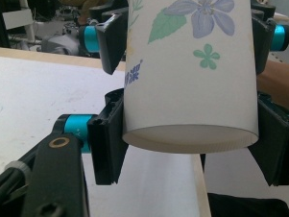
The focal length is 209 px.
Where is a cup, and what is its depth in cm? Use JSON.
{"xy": [189, 73], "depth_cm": 7.4}
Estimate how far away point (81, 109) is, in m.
0.364
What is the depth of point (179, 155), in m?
0.302
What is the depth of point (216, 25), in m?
0.079
